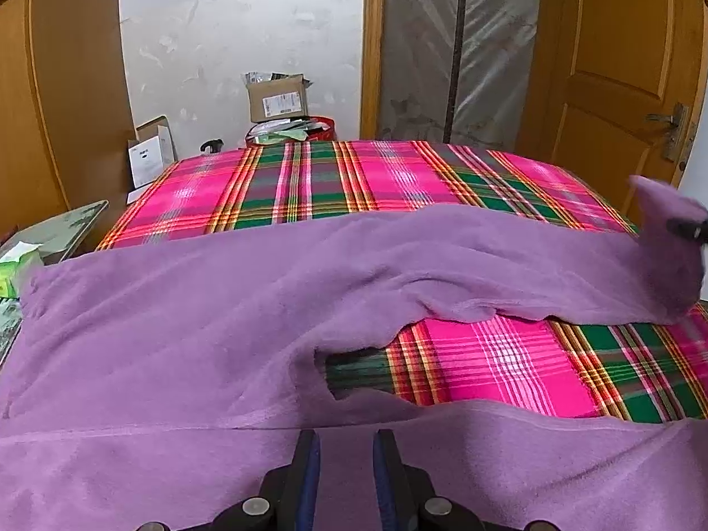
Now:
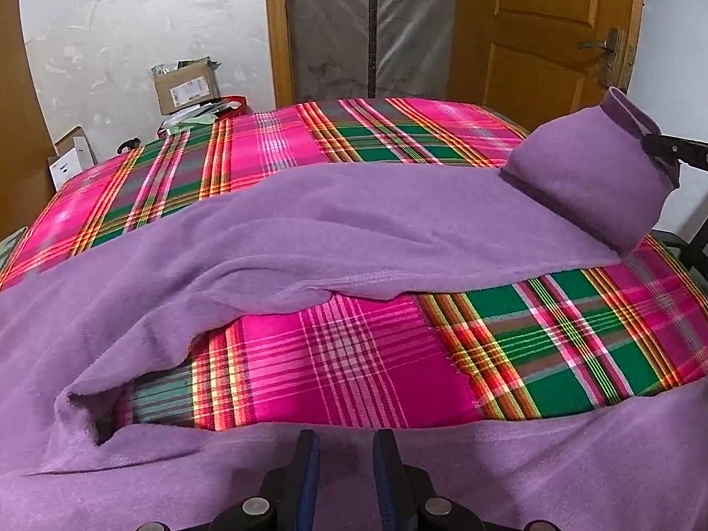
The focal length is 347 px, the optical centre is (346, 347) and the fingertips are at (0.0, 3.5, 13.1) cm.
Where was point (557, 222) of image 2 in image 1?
[636, 283]
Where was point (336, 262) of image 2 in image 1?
[504, 286]
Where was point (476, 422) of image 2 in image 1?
[602, 417]
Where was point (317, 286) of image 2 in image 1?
[487, 305]
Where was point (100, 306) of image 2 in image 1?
[300, 280]
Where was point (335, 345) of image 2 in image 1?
[502, 353]
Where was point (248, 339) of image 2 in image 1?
[434, 337]
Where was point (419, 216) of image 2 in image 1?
[549, 261]
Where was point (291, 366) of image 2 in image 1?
[473, 363]
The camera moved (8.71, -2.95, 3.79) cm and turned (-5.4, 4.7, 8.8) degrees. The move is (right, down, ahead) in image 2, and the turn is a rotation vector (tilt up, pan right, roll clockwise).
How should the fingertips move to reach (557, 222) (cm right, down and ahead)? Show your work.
Same point in image 1: (636, 283)
Lens distortion: too large to triangulate
Depth ≈ 23.9 cm
Right of the camera ≈ 17.8 cm
Down from the camera ≈ -10.6 cm
From the fingertips = (right, down, depth) - fingertips = (17.8, -10.6, 23.9) - (0.0, 3.5, 13.1) = (17.8, -14.1, 10.8) cm
Between the fingers? no
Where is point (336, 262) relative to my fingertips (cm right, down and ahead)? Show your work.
Same point in image 1: (504, 286)
Lens distortion: too large to triangulate
Depth ≈ 18.7 cm
Right of the camera = (x - centre x) * depth / focal length = (336 - 346) * 18.7 / 347 = -0.5 cm
Down from the camera = (y - centre y) * depth / focal length = (262 - 347) * 18.7 / 347 = -4.6 cm
From the fingertips = (right, down, depth) - fingertips = (-0.5, -4.6, 18.7) - (0.0, 3.5, 13.1) = (-0.5, -8.1, 5.6) cm
Between the fingers? no
